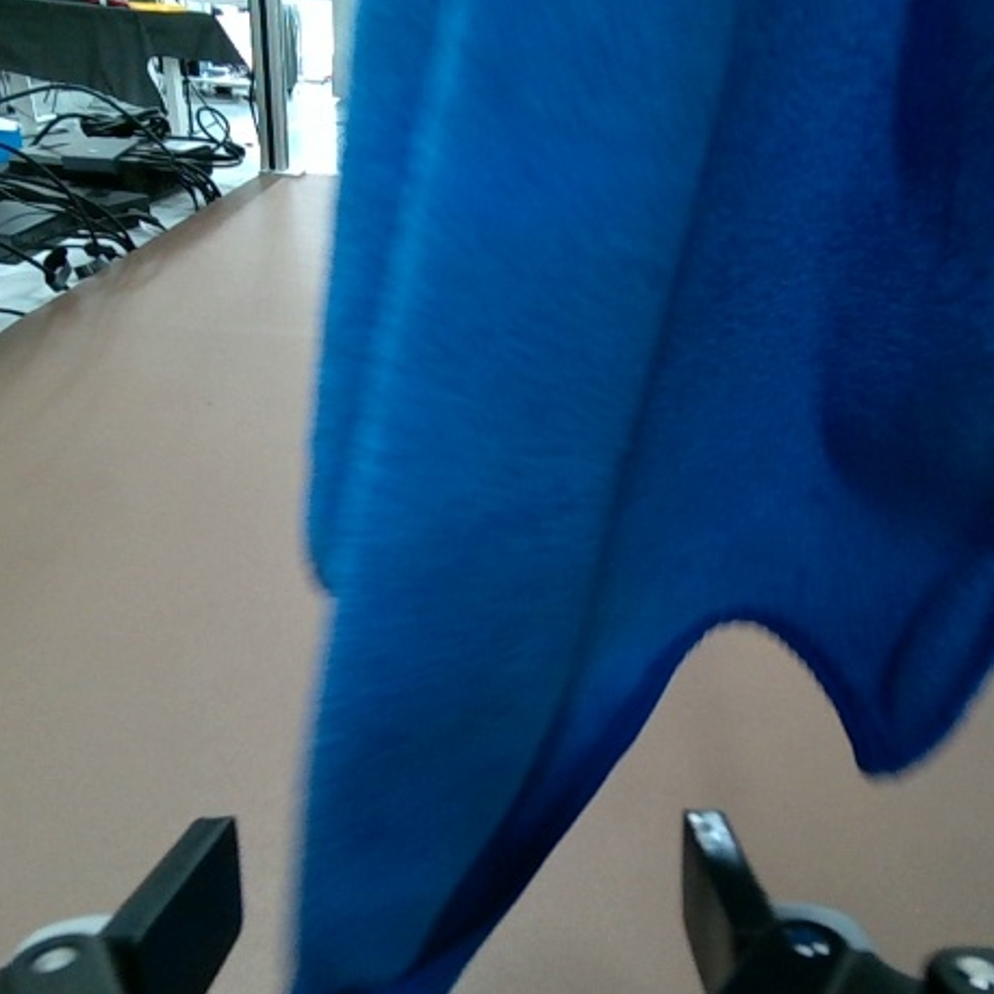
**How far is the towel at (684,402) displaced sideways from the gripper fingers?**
3.5 cm to the right

